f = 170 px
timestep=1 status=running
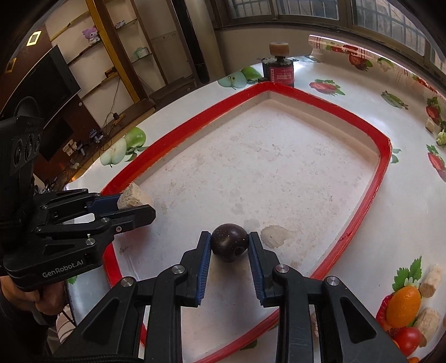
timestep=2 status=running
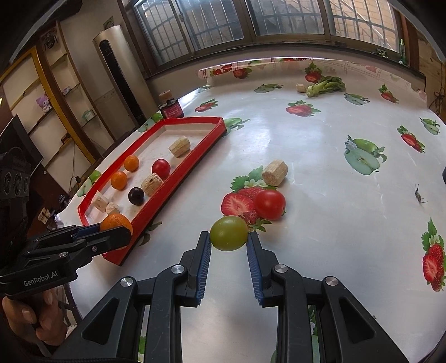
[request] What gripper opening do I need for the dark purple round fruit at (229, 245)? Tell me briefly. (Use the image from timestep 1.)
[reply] 27 millimeters wide.
